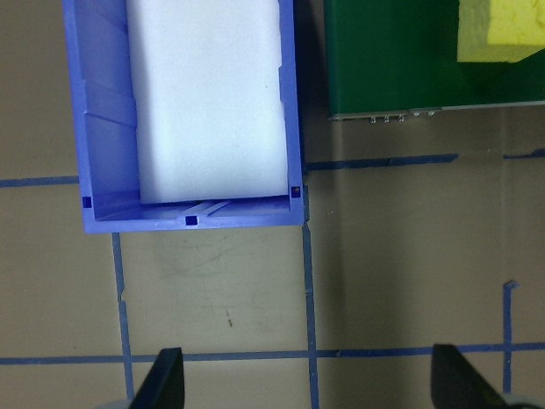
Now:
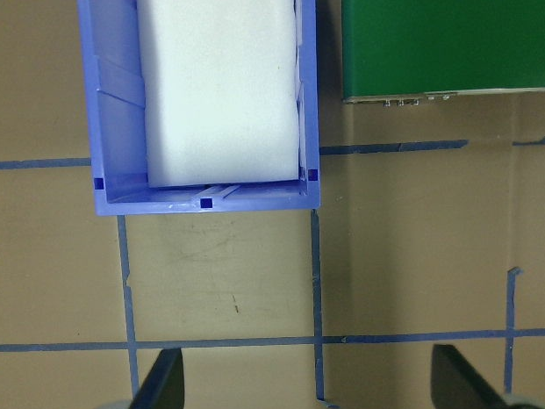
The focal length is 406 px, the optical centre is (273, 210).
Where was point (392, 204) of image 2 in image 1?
[383, 218]
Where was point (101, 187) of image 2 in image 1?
[89, 205]
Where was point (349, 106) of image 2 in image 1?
[337, 123]
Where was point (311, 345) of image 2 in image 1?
[306, 359]
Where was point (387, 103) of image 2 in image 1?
[372, 119]
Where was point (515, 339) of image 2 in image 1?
[513, 353]
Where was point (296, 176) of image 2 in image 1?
[285, 192]
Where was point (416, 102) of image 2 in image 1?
[401, 118]
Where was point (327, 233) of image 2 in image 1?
[319, 248]
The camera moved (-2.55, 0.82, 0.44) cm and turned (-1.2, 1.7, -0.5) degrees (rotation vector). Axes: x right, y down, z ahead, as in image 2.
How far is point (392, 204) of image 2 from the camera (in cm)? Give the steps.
In image 1: (383, 218)
Lens distortion: small
With the camera's turn undone = (383, 218) rotated by (1.2, -1.7, 0.5) degrees = (370, 210)
Parallax in x = 370 − 392 = -22 px
Pixels from centre = 370 − 273 = 97 px
Depth = (focal length × move right − pixels from centre × move ahead) ÷ parallax = (406 × (-2.55) − 97 × 0.44) ÷ (-22) = (-1035.3 − 42.68) ÷ (-22) = -1077.98 ÷ (-22) = 49.0 cm
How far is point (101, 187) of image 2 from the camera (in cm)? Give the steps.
In image 1: (89, 205)
Lens distortion: small
With the camera's turn undone = (89, 205) rotated by (1.2, -1.7, 0.5) degrees = (74, 195)
Parallax in x = 74 − 101 = -27 px
Pixels from centre = 74 − 273 = -199 px
Depth = (focal length × move right − pixels from centre × move ahead) ÷ parallax = (406 × (-2.55) − (-199) × 0.44) ÷ (-27) = (-1035.3 − (-87.56)) ÷ (-27) = -947.74 ÷ (-27) = 35.1 cm
